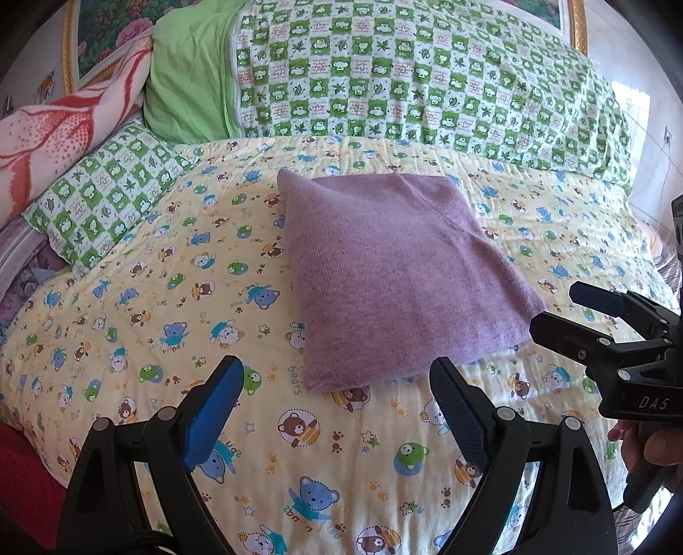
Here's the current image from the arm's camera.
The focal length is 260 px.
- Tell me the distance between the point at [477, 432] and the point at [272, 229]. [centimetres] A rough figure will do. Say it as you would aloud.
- thirty-six centimetres
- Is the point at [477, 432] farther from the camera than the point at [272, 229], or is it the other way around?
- the point at [272, 229]
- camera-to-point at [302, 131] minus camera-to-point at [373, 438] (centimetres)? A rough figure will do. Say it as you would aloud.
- thirty-five centimetres
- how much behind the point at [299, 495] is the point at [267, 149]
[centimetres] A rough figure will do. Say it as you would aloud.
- thirty-six centimetres
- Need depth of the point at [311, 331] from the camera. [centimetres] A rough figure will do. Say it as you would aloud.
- twenty centimetres
